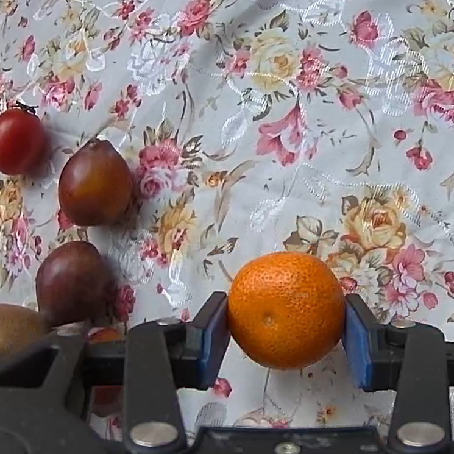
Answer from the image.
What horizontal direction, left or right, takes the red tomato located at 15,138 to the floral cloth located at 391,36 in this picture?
right
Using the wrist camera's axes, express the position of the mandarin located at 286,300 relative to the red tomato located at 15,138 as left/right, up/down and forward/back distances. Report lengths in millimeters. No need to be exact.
right: 137, down: 56, back: 79
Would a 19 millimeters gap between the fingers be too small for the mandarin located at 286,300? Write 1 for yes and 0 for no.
1
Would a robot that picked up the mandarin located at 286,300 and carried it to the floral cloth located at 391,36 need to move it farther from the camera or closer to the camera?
farther
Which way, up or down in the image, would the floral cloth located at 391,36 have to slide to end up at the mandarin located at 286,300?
down
